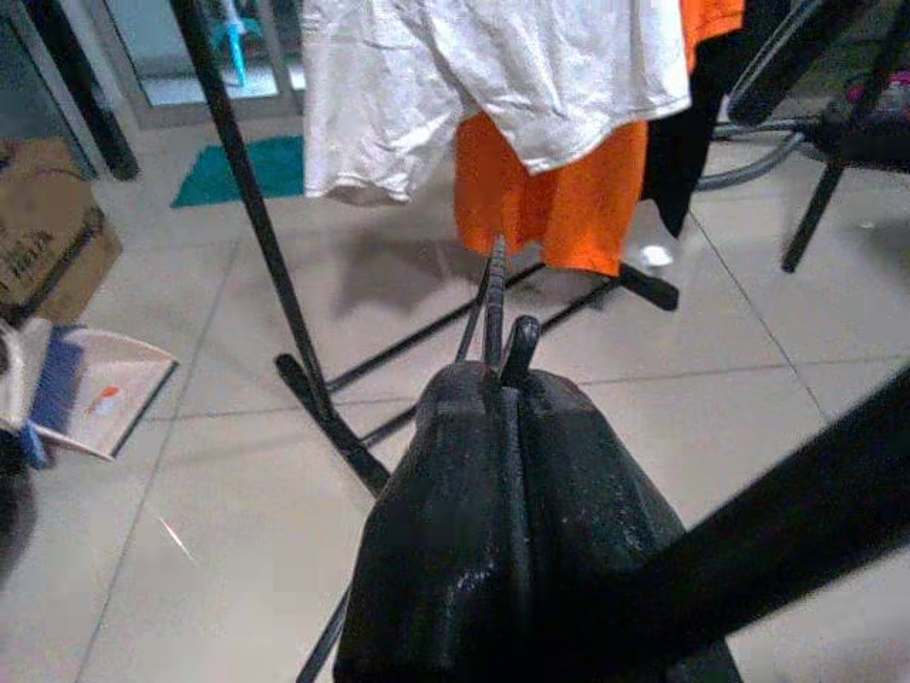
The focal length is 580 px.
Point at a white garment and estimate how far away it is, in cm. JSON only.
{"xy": [560, 71], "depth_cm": 68.0}
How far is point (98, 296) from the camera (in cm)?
121.7
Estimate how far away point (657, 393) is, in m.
0.984
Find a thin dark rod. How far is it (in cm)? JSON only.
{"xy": [206, 64], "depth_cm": 55.7}
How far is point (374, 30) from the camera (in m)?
0.703
